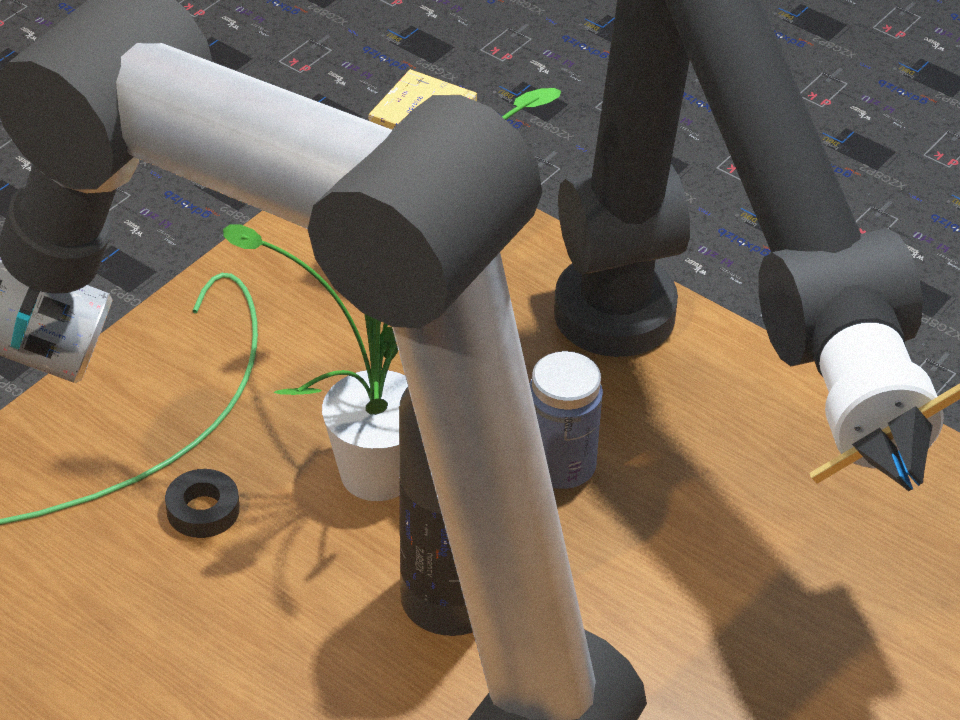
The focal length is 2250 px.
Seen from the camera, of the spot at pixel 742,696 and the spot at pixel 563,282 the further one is the spot at pixel 563,282.
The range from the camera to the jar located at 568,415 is 1.94 m.
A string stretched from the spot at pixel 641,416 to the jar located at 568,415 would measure 0.16 m.
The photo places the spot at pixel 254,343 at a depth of 2.13 m.
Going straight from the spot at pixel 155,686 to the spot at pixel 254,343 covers 0.40 m.
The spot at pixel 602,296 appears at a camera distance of 2.11 m.
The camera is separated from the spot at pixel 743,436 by 2.06 m.
